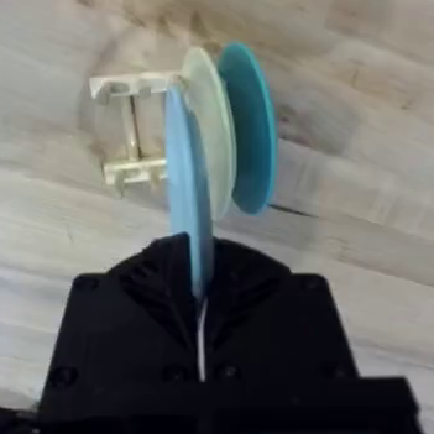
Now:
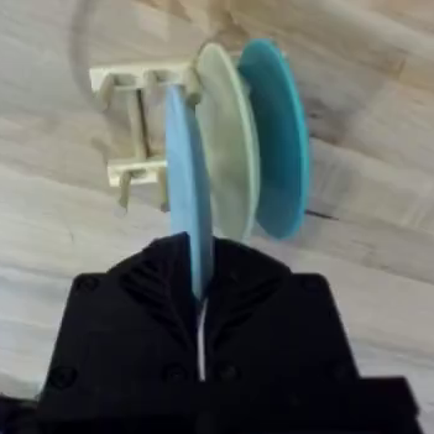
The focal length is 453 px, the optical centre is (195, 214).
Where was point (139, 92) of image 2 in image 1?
[132, 98]
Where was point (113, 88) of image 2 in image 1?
[109, 94]
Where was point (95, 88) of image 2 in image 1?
[94, 94]
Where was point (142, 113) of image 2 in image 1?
[135, 118]
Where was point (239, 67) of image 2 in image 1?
[218, 68]
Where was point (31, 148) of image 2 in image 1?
[35, 153]
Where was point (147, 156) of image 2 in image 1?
[140, 157]
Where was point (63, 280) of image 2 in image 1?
[62, 280]
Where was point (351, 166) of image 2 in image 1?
[320, 165]
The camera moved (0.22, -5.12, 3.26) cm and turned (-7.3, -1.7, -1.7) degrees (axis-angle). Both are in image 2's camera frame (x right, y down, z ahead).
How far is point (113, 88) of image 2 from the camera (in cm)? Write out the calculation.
Same point in image 1: (109, 94)
Lens distortion: small
With the camera's turn undone = (109, 94) rotated by (7.3, 1.7, 1.7) degrees = (124, 28)
Shift in y = 28 − 88 = -60 px
Pixels from centre = 28 − 214 = -186 px
Depth = (focal length × move down − pixels from centre × move ahead) / shift = (453 × (-5.12) − (-186) × 3.26) / (-60) = (-2319.36 − (-606.36)) / (-60) = -1713 / (-60) = 28.6 cm
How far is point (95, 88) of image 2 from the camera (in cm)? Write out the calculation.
Same point in image 1: (94, 94)
Lens distortion: small
With the camera's turn undone = (94, 94) rotated by (7.3, 1.7, 1.7) degrees = (109, 28)
Shift in y = 28 − 88 = -60 px
Pixels from centre = 28 − 214 = -186 px
Depth = (focal length × move down − pixels from centre × move ahead) / shift = (453 × (-5.12) − (-186) × 3.26) / (-60) = (-2319.36 − (-606.36)) / (-60) = -1713 / (-60) = 28.6 cm
